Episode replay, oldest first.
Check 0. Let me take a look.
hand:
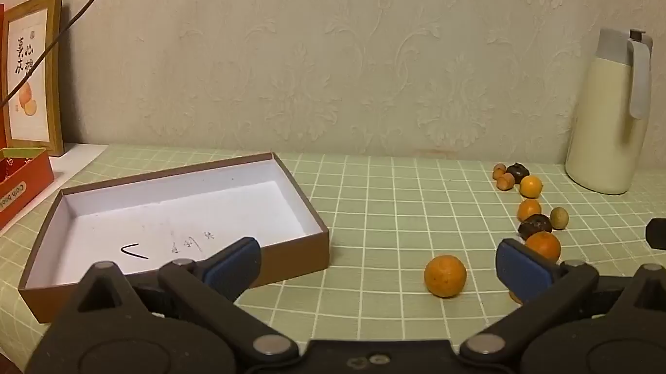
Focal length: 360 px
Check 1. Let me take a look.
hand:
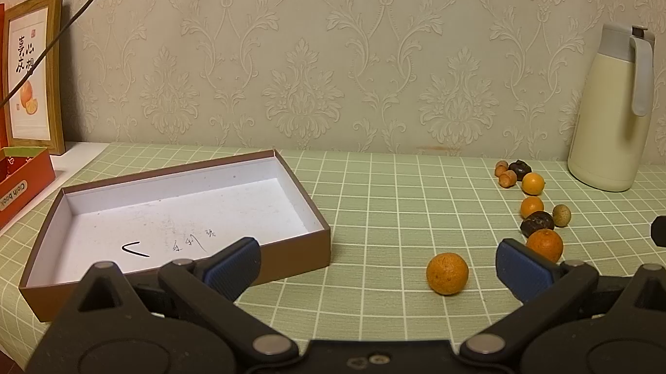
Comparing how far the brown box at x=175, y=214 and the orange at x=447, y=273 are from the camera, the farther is the brown box.
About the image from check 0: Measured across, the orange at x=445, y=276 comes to 4.0cm.
